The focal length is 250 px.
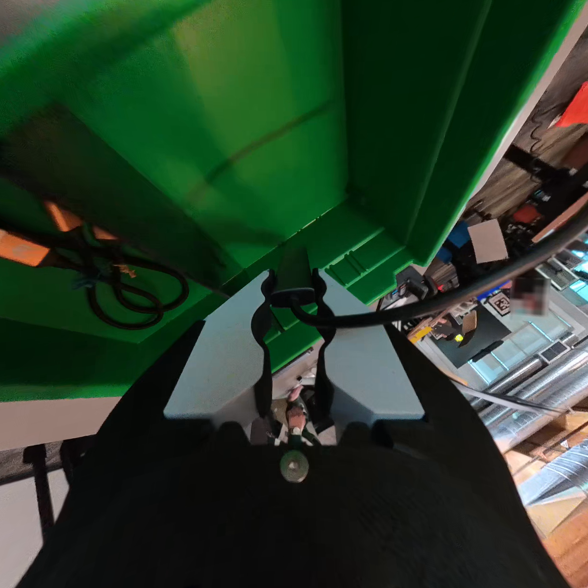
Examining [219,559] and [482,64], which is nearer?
[219,559]

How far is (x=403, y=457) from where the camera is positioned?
0.168ft

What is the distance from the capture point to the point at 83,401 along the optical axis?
288 millimetres

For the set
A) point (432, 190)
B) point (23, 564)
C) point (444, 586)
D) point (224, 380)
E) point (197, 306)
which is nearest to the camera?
point (444, 586)

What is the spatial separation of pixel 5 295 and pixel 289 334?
189 millimetres

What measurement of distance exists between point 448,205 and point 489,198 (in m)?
3.724

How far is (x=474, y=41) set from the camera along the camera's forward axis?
92 mm

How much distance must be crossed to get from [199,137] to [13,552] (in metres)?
3.175

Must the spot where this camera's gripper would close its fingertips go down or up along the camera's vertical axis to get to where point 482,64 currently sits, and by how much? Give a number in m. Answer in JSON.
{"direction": "up", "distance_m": 0.074}

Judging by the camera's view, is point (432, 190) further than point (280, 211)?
No

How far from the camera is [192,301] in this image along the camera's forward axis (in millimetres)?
246

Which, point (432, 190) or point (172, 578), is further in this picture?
point (432, 190)

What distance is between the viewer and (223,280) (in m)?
0.240

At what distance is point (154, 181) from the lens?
141mm

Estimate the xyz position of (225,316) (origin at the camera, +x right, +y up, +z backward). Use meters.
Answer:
(-0.026, -0.009, -0.095)

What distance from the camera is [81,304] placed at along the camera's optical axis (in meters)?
0.178

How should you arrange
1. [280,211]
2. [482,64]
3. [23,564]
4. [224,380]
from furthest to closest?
[23,564] → [280,211] → [482,64] → [224,380]

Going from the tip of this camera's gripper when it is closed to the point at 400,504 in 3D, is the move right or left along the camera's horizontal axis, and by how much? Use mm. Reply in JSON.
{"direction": "right", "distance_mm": 19}

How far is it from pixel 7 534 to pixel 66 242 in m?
3.092

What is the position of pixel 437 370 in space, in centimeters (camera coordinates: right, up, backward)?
(4.3, -2.3, -7.4)

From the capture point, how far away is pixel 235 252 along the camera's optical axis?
22.4 centimetres

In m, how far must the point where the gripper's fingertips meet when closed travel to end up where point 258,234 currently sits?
0.087

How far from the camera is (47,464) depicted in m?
2.171

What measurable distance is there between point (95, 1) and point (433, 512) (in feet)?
0.481

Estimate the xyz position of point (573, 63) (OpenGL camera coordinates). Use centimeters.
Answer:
(186.3, 153.7, -164.5)

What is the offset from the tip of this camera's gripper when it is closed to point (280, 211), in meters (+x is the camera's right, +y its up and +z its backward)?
(-0.012, 0.057, -0.063)

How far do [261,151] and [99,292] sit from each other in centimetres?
15.4
